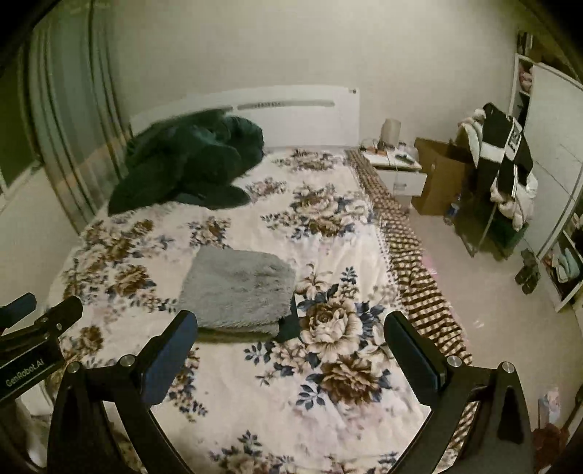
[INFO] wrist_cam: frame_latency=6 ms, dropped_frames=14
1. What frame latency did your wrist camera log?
6 ms
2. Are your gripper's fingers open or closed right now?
The gripper is open.
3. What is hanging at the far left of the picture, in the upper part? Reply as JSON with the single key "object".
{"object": "curtain"}
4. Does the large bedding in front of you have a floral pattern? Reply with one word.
Yes
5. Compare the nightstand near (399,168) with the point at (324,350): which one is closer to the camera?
the point at (324,350)
